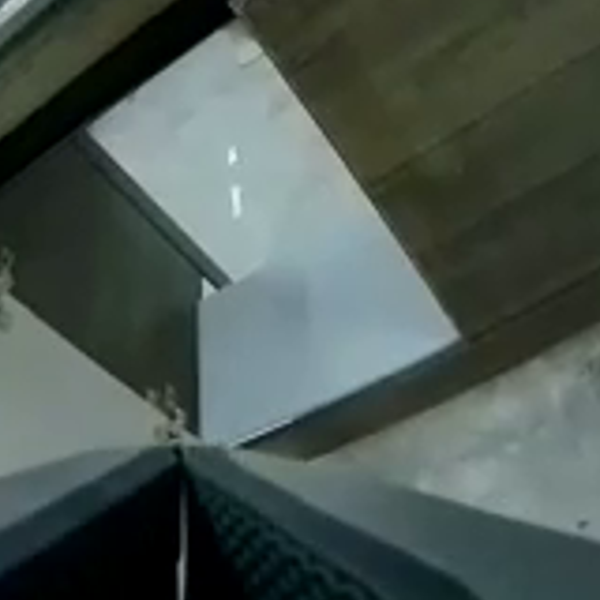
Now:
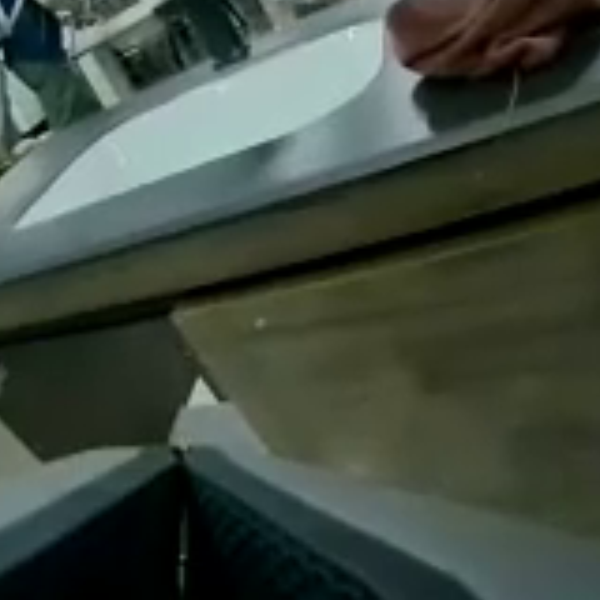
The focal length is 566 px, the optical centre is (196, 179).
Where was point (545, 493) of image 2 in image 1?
out of view
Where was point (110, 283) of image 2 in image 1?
out of view
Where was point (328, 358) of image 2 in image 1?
out of view
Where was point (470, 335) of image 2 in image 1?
out of view
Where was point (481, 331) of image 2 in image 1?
out of view
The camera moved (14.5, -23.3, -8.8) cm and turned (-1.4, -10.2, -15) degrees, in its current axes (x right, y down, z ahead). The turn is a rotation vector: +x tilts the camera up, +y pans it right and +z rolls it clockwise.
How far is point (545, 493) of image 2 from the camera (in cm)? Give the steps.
Match in image 1: out of view, so can't triangulate
Estimated depth ≈ 45.7 cm
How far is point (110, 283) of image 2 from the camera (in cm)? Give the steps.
Match in image 1: out of view, so can't triangulate
Estimated depth ≈ 46.7 cm
